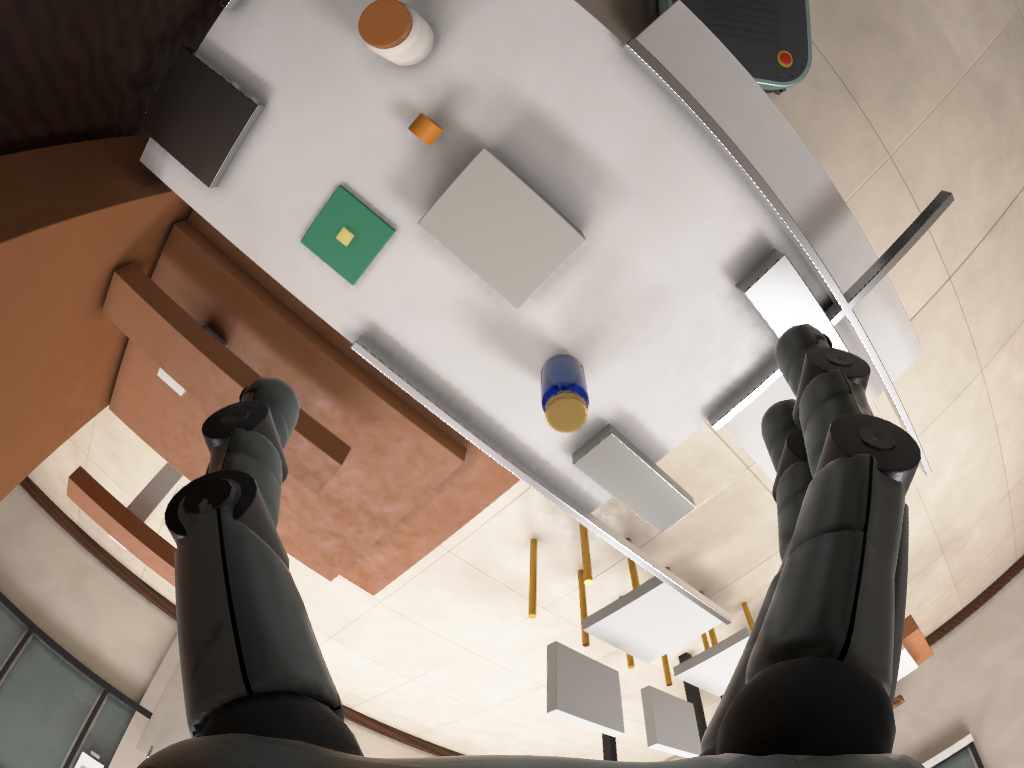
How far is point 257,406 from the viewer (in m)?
0.11

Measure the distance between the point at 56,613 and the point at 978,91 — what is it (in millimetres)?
5405

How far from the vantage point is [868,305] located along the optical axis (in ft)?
2.28

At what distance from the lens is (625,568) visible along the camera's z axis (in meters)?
2.13

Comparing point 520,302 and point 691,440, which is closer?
point 520,302

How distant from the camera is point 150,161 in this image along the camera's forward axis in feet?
1.84

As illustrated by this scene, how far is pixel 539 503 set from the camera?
196.1 centimetres

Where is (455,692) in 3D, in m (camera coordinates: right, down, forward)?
(-0.368, 2.007, 2.763)

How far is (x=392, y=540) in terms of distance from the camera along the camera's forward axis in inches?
40.66

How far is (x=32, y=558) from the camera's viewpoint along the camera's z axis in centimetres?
197.1

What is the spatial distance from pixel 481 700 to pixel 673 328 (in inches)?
121.35

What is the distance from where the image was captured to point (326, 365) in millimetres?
797

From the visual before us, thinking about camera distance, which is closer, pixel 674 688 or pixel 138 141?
pixel 138 141

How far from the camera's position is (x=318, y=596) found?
236.1cm

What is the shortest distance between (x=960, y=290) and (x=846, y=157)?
842 mm

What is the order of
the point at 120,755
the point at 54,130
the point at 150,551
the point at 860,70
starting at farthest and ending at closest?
the point at 120,755 > the point at 860,70 > the point at 150,551 > the point at 54,130

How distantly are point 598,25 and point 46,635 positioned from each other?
3709 mm

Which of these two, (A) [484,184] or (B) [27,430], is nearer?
(A) [484,184]

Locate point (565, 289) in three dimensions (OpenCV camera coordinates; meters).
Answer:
(0.071, -0.125, 0.640)

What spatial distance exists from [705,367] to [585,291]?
0.21 meters

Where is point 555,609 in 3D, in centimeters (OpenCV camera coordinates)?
(21.7, 112.7, 228.3)

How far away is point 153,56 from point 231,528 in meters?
0.97

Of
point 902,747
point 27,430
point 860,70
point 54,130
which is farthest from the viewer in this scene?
point 902,747
